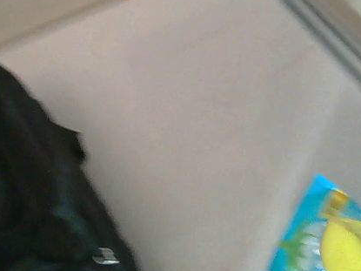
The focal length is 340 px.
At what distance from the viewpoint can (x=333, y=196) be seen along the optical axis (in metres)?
0.304

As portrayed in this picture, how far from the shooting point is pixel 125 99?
1.316 ft

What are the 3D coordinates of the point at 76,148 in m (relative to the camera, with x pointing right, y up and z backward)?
(-0.115, -0.015, -0.371)

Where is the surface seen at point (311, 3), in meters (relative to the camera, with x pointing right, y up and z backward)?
(0.165, 0.167, -0.440)

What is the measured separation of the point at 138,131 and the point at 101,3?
243 mm

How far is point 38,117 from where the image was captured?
0.295 m

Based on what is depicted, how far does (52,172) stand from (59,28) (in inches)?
11.21

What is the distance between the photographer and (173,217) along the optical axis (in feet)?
1.085

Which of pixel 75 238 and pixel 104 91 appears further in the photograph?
pixel 104 91

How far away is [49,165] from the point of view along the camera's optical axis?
27.7 cm

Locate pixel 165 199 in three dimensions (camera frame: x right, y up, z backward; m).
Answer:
(-0.015, -0.062, -0.340)

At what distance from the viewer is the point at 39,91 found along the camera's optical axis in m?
0.425

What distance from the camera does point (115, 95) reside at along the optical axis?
0.406 metres

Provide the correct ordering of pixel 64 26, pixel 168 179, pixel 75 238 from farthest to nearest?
pixel 64 26 → pixel 168 179 → pixel 75 238

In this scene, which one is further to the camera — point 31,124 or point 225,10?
point 225,10

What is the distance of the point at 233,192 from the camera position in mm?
335

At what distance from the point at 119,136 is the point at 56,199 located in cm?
12.7

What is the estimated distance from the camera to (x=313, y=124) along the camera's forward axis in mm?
358

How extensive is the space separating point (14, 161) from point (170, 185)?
14.9cm

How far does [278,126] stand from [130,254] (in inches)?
7.78

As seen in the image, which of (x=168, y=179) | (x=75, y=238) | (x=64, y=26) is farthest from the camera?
(x=64, y=26)

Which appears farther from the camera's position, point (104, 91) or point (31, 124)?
point (104, 91)

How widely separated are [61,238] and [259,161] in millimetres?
197
